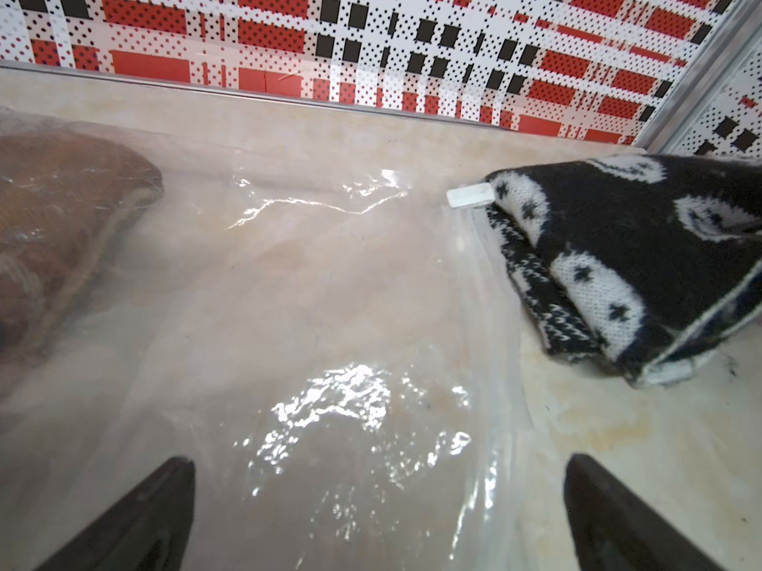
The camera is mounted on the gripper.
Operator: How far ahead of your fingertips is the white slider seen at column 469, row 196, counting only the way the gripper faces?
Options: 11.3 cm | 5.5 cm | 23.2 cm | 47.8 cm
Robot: 23.2 cm
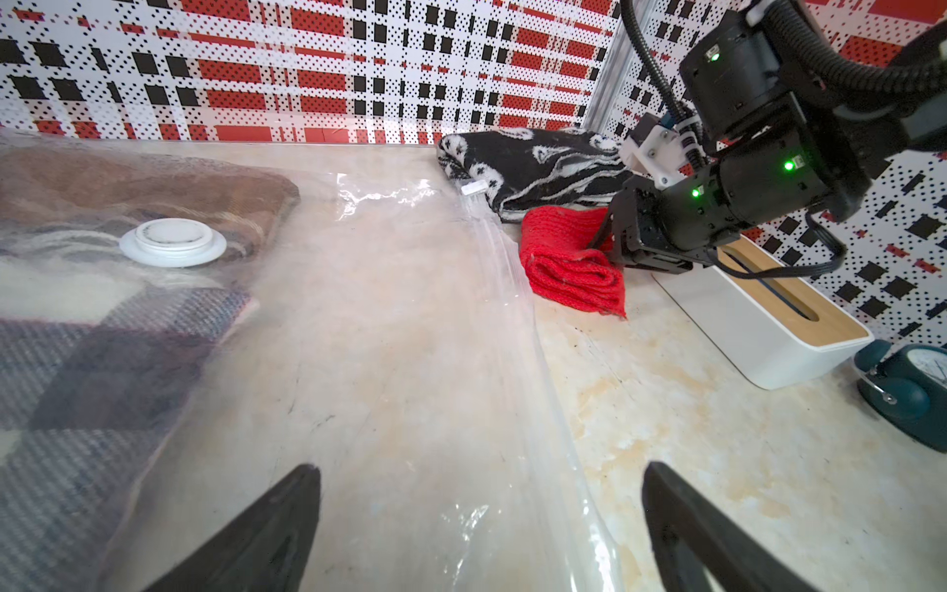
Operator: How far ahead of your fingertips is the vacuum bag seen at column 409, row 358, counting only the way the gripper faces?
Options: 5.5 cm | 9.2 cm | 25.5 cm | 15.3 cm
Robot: 15.3 cm
